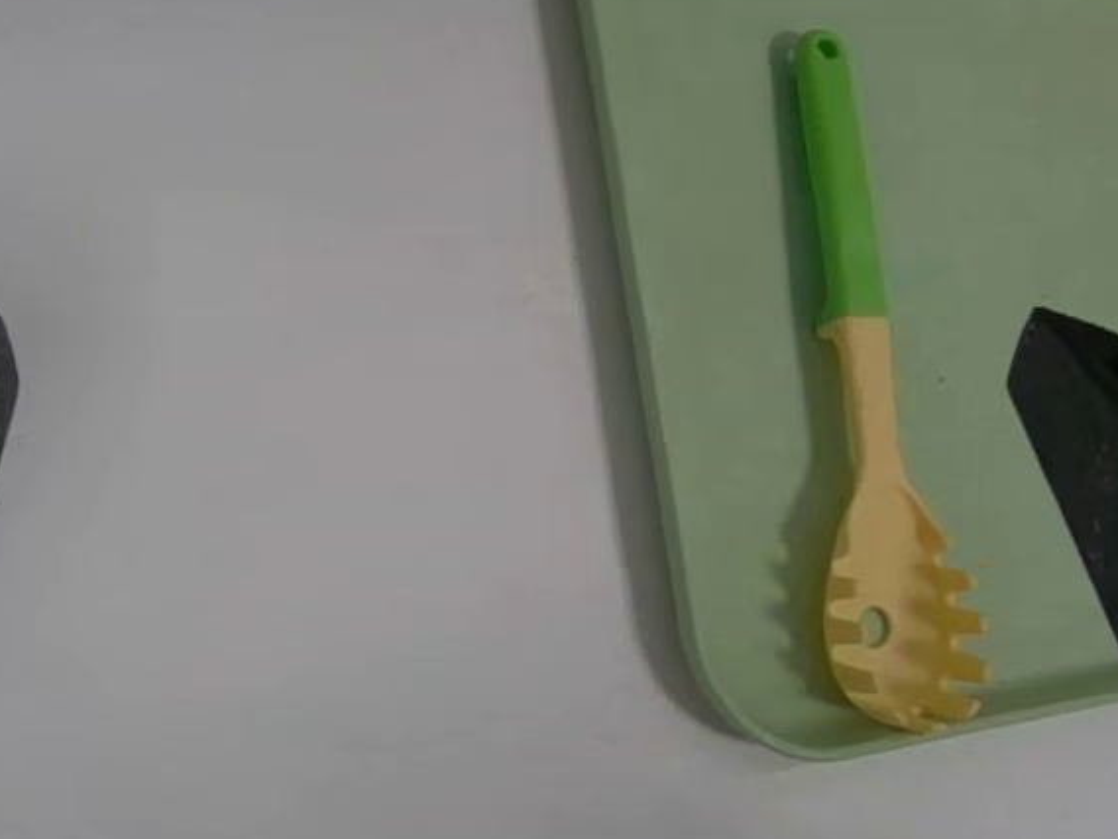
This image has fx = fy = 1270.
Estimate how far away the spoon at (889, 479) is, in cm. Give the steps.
Physical span: about 15.3 cm
Opposite edges: (857, 111), (911, 731)
Apparent span = sqrt((911 - 857)^2 + (731 - 111)^2) = 622 px
Distance = focal length * physical span / apparent span = 1270 * 15.3 / 622 = 31.2 cm
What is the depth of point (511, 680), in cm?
29.0
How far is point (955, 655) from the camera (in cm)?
30.3
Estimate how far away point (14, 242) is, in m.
0.279
